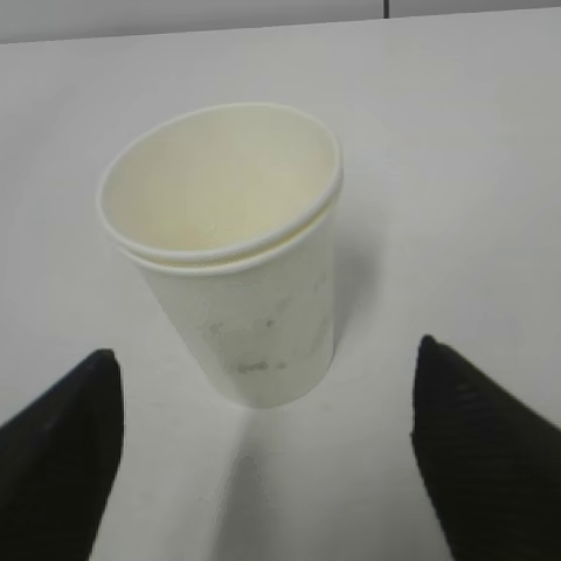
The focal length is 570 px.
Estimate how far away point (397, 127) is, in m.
0.325
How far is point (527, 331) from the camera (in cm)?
21.4
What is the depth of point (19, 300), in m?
0.273
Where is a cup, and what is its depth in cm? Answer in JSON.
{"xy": [219, 199], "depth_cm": 20.6}
